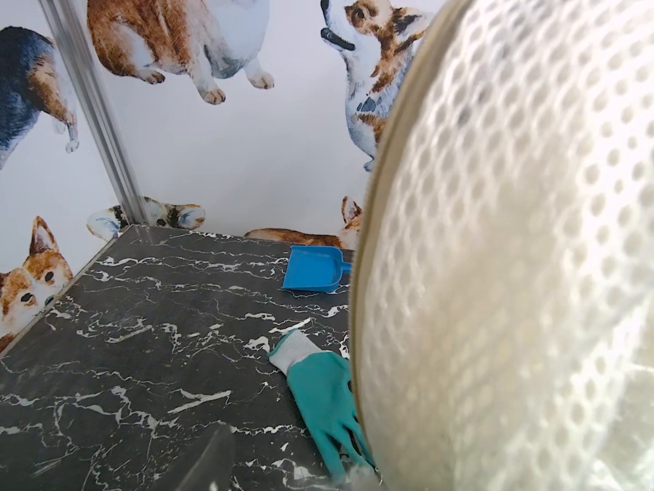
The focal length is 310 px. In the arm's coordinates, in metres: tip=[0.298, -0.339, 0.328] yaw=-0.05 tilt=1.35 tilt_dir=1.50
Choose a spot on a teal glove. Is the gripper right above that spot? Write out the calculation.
Teal glove: pixel (314, 368)
Spot straight below the gripper: (340, 439)
Error right in the image: about -0.012 m
Error up in the image: about 0.219 m
Image right, in the arm's axes = (cos(yaw), sin(yaw)) = (cos(-0.05), sin(-0.05)) = (0.999, -0.050)
Image up, in the arm's axes = (-sin(yaw), cos(yaw)) = (0.050, 0.999)
Move = error right * image right + error up * image up = -0.012 * (0.999, -0.050) + 0.219 * (0.050, 0.999) = (-0.001, 0.219) m
Goal = tip + move = (0.298, -0.339) + (-0.001, 0.219) = (0.297, -0.120) m
Distance to move = sqrt((-0.001)^2 + 0.219^2) = 0.219 m
Lined up (within 0.02 m)? 0.219 >= 0.02, so no
